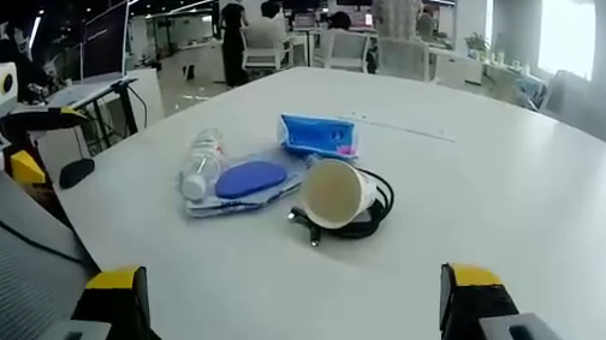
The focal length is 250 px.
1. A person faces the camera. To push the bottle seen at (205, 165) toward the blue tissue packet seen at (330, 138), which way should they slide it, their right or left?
left
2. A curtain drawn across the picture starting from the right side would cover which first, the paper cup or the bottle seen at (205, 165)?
the paper cup
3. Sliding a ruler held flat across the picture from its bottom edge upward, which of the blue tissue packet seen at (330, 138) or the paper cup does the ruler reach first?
the paper cup
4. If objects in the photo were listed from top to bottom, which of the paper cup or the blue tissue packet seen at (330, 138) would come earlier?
the blue tissue packet
